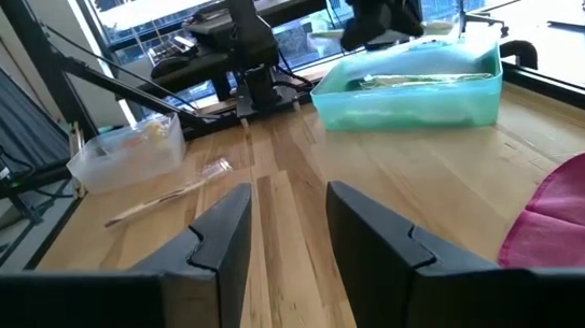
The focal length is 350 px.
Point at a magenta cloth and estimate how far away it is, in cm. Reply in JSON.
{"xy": [552, 240], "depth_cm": 27.6}
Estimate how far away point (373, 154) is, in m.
0.467
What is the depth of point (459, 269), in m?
0.057
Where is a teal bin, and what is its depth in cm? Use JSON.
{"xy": [449, 105], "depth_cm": 45.1}
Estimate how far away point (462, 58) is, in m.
0.587
